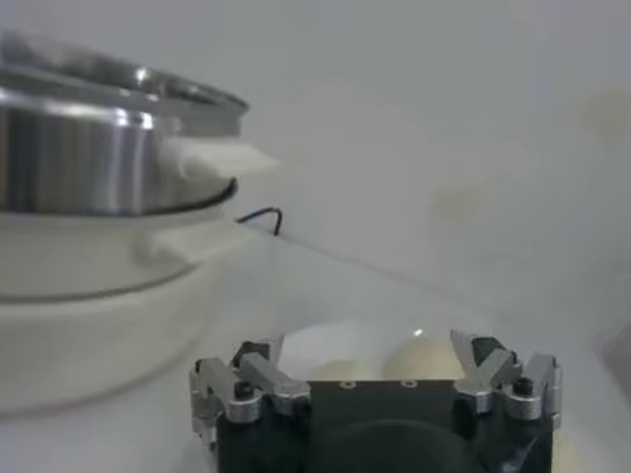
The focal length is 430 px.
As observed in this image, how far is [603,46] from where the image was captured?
0.517 meters

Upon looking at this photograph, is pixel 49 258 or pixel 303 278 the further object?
pixel 303 278

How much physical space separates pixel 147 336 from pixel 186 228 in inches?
3.59

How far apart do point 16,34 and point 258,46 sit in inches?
11.99

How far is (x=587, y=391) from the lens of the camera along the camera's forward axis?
481mm

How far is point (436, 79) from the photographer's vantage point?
58.4cm

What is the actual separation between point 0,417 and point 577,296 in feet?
2.191

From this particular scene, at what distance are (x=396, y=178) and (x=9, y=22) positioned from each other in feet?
2.329

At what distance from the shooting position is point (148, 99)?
25.6 cm

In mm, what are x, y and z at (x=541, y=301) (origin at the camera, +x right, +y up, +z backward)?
(342, -98, -615)

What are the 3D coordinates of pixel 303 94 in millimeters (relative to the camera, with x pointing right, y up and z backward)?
(-16, 212, -643)

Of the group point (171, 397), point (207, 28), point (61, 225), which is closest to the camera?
point (61, 225)

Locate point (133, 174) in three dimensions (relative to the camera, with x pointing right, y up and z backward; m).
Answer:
(-0.107, 0.037, -0.261)

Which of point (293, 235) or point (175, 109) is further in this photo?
point (293, 235)

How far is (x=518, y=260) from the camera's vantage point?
0.611 m

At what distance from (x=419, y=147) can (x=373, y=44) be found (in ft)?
0.517

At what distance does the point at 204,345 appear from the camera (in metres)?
0.407

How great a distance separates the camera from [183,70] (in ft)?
2.269

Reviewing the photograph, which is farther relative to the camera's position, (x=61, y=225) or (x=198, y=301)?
(x=198, y=301)

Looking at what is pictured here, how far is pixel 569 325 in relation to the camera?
0.612m

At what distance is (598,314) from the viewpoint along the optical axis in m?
0.596

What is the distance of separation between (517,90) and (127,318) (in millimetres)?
540

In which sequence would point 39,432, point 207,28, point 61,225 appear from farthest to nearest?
point 207,28
point 39,432
point 61,225
